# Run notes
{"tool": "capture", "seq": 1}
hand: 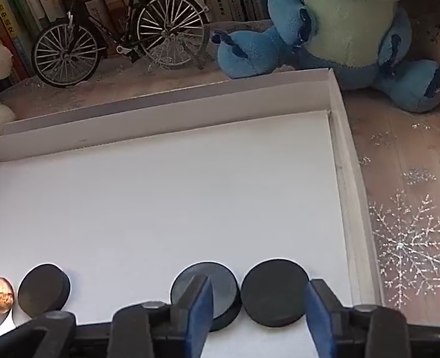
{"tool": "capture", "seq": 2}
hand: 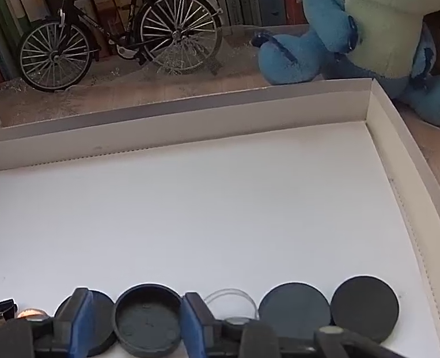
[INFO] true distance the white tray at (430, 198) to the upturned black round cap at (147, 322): 14.8 cm
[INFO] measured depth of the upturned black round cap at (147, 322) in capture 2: 18.3 cm
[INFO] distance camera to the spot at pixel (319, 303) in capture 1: 11.2 cm
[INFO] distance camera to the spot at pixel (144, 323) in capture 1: 8.8 cm
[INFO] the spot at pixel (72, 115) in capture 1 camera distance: 30.9 cm
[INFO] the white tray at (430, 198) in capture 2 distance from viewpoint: 19.7 cm
